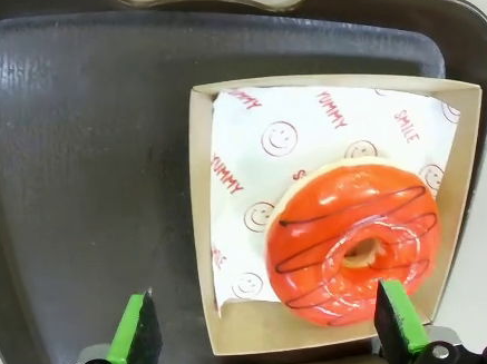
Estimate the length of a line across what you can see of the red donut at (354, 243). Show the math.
True size ≈ 8.9 cm
Opposite edges: (274, 292), (428, 189)
Size in pixels = √((428 - 274)² + (292 - 189)²) = 185 px
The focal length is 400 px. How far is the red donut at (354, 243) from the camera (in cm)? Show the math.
Depth = focal length × true size / size in pixels = 400 × 8.9 / 185 = 19.2 cm
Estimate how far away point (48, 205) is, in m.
0.197
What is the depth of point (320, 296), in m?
0.189
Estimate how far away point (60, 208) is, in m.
0.200
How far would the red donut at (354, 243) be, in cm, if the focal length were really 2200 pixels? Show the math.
Depth = focal length × true size / size in pixels = 2200 × 8.9 / 185 = 105.8 cm
